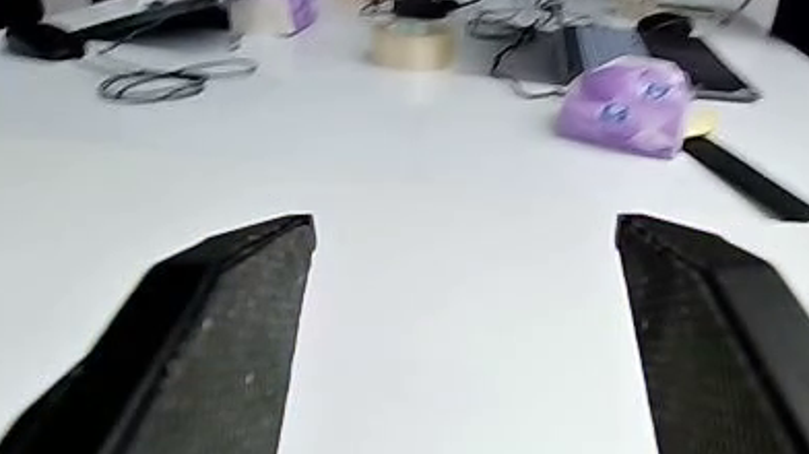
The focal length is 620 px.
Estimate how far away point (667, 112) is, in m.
0.572
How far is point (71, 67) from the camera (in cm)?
72.2
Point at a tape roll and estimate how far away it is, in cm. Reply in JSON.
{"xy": [405, 46], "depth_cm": 78.3}
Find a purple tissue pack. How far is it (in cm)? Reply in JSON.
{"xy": [630, 104], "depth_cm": 57.9}
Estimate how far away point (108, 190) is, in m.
0.473
